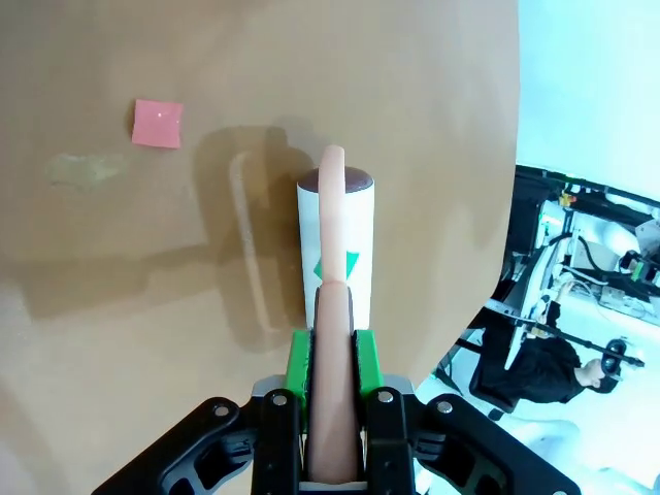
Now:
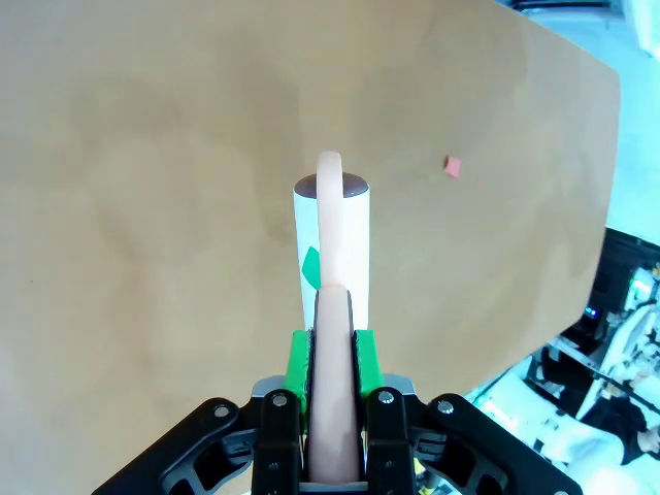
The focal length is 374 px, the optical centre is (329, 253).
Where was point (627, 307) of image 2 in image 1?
[538, 245]
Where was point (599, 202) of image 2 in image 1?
[505, 136]
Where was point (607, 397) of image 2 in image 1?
[533, 338]
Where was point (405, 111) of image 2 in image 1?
out of view
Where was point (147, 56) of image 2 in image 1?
out of view
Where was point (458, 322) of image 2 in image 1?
hidden
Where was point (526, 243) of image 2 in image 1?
[399, 232]
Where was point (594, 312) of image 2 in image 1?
hidden
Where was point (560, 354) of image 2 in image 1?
hidden
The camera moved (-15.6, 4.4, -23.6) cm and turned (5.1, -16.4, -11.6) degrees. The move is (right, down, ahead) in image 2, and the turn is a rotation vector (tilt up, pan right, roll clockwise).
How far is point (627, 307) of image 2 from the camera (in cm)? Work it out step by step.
In image 1: (538, 245)
Lens distortion: too large to triangulate
Depth ≈ 134.1 cm
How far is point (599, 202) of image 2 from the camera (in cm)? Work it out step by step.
In image 1: (505, 136)
Lens distortion: too large to triangulate
Depth ≈ 64.0 cm
